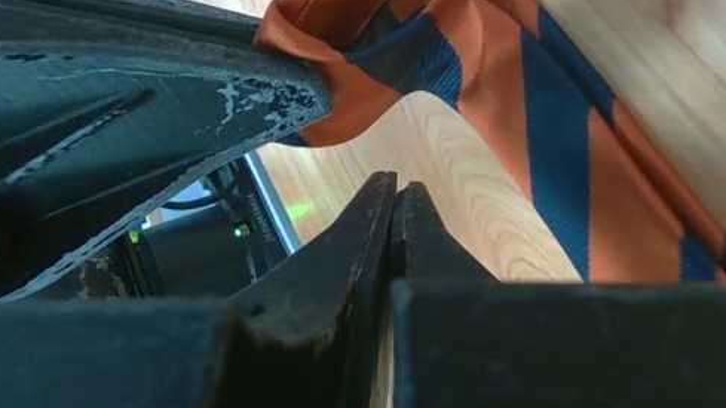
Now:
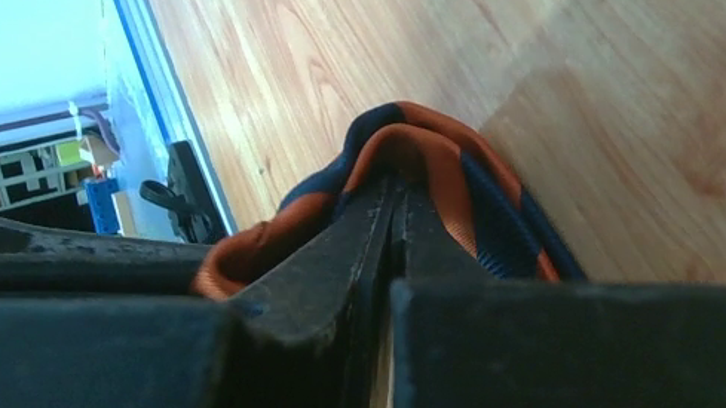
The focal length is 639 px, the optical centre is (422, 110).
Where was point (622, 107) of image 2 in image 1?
out of view
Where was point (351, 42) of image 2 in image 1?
out of view
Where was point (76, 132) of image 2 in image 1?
hidden
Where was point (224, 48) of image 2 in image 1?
out of view
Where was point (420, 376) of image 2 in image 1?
on the gripper
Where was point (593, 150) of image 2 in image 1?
out of view
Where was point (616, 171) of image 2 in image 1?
out of view
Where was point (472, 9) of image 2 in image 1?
out of view
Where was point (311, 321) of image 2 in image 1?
on the gripper
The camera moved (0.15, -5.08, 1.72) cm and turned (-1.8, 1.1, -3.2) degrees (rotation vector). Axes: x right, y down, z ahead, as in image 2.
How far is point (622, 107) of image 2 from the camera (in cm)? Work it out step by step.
Match in image 1: out of view, so can't triangulate
Depth ≈ 11.1 cm
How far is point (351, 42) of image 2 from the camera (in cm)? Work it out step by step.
Match in image 1: out of view, so can't triangulate
Depth ≈ 19.1 cm
